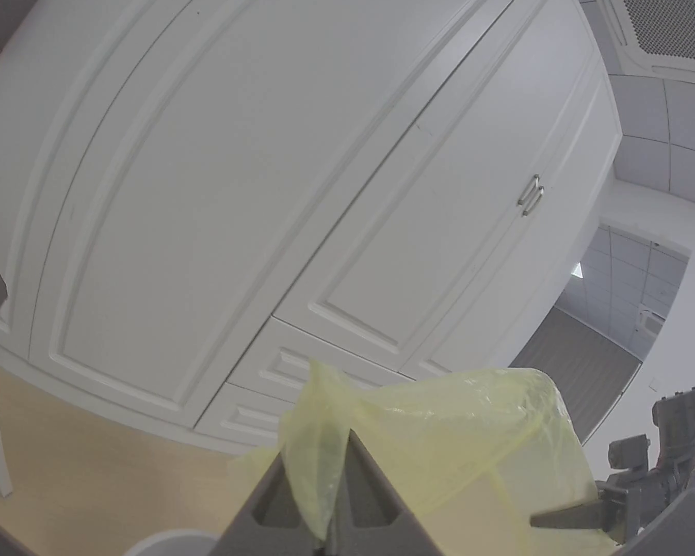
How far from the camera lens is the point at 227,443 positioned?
0.584 meters

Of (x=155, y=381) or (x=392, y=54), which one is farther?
(x=155, y=381)

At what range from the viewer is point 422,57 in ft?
1.305

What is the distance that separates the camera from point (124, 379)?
406 millimetres

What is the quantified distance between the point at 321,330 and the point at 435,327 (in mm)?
320

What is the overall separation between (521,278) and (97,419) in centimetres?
121.8

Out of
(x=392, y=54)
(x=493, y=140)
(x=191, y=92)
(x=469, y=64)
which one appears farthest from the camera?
(x=493, y=140)

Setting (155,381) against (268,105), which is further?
(155,381)

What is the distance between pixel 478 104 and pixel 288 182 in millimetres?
431

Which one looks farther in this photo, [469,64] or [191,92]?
[469,64]

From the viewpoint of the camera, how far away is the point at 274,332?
498mm

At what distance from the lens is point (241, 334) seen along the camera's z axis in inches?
18.57

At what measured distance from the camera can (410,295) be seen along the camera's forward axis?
0.601 metres

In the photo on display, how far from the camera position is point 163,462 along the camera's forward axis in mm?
450

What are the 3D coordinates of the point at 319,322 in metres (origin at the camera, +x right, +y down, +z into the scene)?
(-0.056, 0.090, 0.529)

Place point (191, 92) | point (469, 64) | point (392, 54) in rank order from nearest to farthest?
point (191, 92)
point (392, 54)
point (469, 64)

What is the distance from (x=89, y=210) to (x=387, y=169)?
0.495 m

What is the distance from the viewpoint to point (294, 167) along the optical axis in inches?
15.66

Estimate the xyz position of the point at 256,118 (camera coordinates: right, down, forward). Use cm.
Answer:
(-13.0, -23.6, 34.6)

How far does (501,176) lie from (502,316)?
0.451 meters

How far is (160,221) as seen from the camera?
34.4cm

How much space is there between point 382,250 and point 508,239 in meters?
0.399

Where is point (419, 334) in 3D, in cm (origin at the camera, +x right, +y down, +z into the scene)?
(18.4, 14.4, 66.9)
